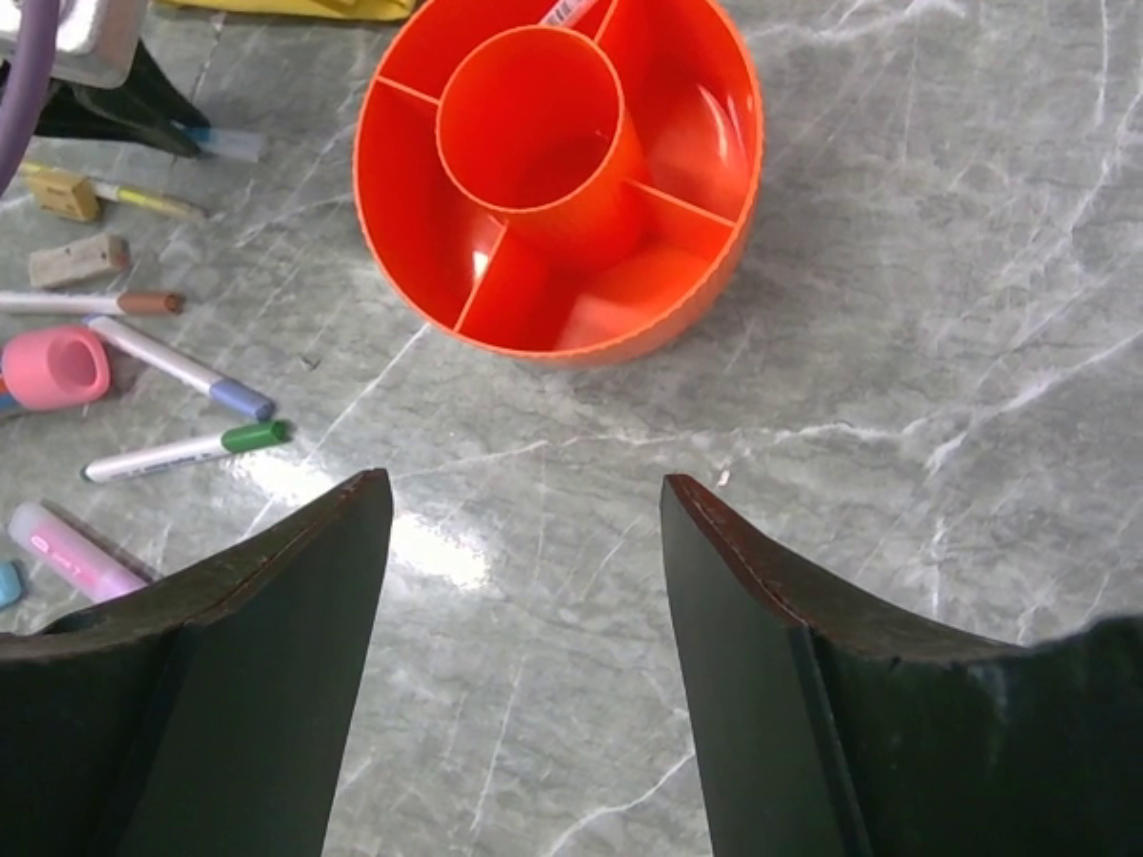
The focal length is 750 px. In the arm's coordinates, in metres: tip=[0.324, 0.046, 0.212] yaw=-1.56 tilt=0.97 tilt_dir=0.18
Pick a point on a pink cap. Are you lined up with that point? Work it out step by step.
Pink cap: pixel (58, 370)
Going straight down, the gripper lands at: (646, 468)
Error right in the picture ≈ -0.295 m
Error up in the picture ≈ 0.049 m
Picture right, in the arm's axes = (cos(yaw), sin(yaw)) = (cos(-1.56), sin(-1.56)) = (0.011, -1.000)
Picture up, in the arm's axes = (-sin(yaw), cos(yaw)) = (1.000, 0.011)
Move = error right × picture right + error up × picture up = -0.295 × (0.011, -1.000) + 0.049 × (1.000, 0.011) = (0.046, 0.296) m
New position = tip + move = (0.324, 0.046) + (0.046, 0.296) = (0.370, 0.342) m
Distance to move = √(0.046² + 0.296²) = 0.300 m
Lined up (within 0.02 m)? 0.300 ≥ 0.02, so no
